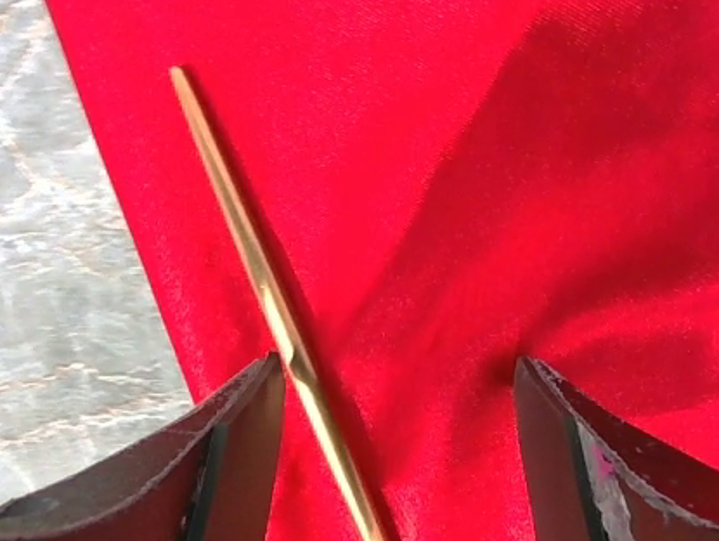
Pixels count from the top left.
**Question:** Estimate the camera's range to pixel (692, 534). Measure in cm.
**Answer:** The camera is 5.8 cm from pixel (692, 534).

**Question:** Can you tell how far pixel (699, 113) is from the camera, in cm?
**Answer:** Its depth is about 12.8 cm.

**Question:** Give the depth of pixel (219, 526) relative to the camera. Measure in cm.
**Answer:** About 9.9 cm.

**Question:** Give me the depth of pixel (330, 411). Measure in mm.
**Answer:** Somewhere near 163 mm.

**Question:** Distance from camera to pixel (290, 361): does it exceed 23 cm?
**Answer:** no

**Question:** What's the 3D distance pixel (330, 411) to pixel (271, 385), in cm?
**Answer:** 2.9 cm or so.

